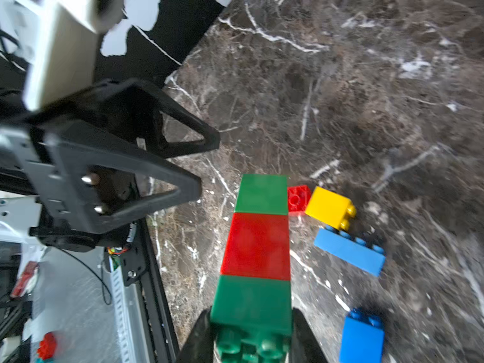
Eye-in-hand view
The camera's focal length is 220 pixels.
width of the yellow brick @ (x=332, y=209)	32 mm.
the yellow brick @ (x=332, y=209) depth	230 mm.
